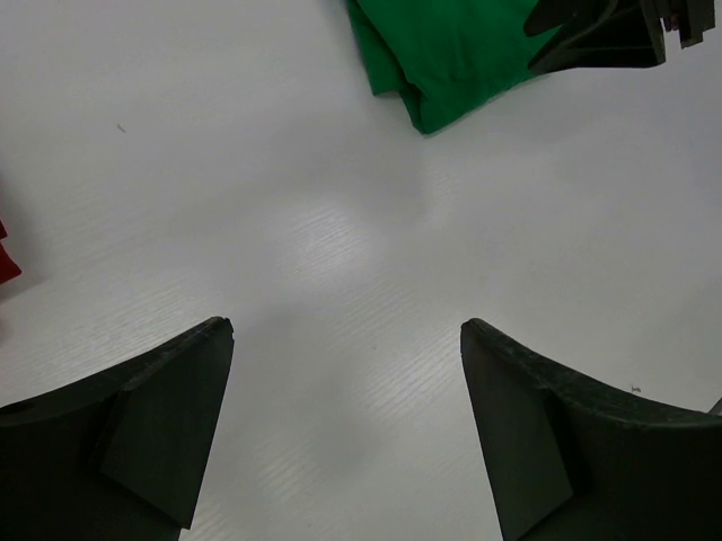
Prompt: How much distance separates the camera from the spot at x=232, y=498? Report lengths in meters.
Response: 0.276 meters.

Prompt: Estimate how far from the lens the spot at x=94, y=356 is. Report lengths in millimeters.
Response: 263 millimeters.

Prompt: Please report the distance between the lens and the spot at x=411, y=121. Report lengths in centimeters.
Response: 36.6 centimeters.

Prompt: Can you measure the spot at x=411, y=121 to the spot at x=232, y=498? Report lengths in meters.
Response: 0.309 meters.

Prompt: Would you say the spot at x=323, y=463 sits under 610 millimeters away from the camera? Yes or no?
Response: Yes.

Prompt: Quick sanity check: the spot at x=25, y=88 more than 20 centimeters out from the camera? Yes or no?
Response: Yes.

